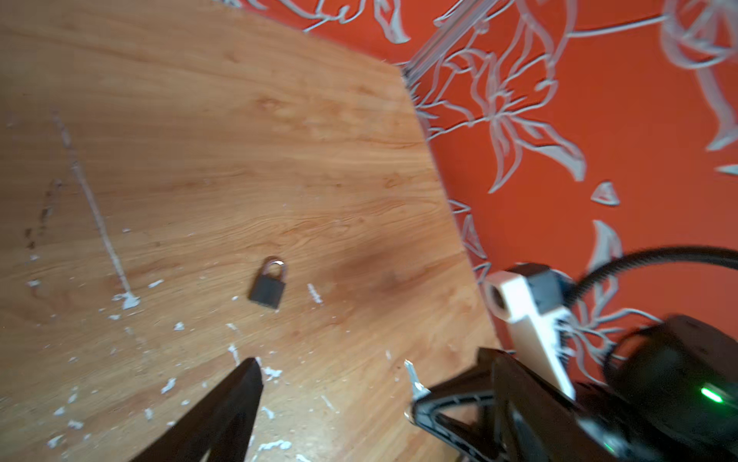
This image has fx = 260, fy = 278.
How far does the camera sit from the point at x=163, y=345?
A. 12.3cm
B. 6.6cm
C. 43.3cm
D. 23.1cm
D

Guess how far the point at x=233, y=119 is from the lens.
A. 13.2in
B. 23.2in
A

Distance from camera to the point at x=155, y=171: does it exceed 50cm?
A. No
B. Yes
A

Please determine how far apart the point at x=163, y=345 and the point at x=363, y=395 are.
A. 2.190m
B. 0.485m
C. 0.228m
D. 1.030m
C

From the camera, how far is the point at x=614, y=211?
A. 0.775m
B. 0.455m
B

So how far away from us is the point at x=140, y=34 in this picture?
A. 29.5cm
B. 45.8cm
A

